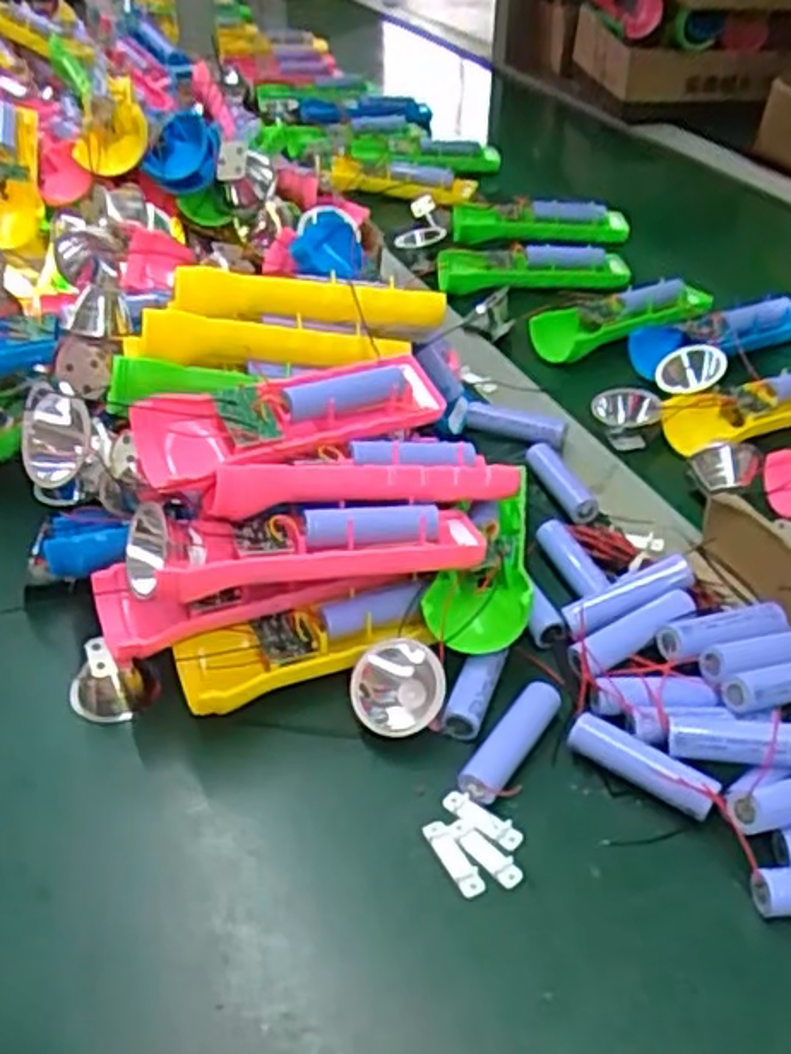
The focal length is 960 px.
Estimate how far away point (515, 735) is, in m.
0.433
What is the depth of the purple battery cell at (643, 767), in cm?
41.8
